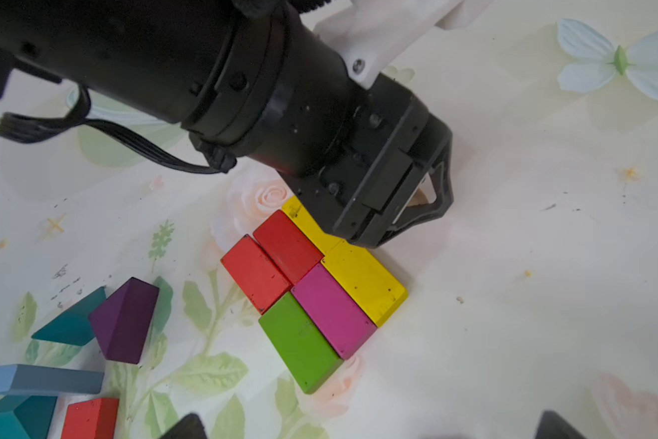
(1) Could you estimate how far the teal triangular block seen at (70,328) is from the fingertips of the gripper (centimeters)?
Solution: 28.4 cm.
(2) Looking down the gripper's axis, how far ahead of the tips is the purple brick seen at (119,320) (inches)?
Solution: 5.2 in.
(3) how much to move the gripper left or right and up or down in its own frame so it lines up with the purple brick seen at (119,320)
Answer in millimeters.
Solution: Left: 187 mm, down: 76 mm.
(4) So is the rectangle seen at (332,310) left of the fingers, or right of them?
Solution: Left.
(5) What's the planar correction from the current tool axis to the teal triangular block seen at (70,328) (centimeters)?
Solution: Left: 23.3 cm, down: 8.8 cm.
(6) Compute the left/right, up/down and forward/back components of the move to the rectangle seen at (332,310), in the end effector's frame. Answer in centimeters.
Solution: Left: 2.6 cm, down: 5.7 cm, forward: 12.1 cm.
